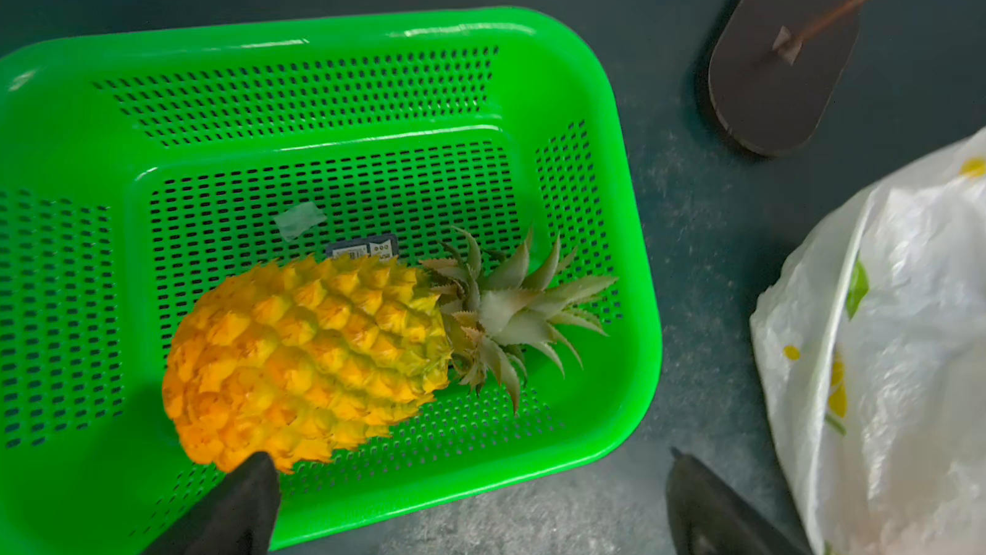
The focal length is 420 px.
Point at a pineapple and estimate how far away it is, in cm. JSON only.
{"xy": [315, 351], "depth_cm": 20.9}
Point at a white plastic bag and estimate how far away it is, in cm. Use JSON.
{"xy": [912, 321], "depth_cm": 27.1}
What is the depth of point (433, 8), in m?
0.363
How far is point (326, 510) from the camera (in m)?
0.214
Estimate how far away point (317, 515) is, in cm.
21.2
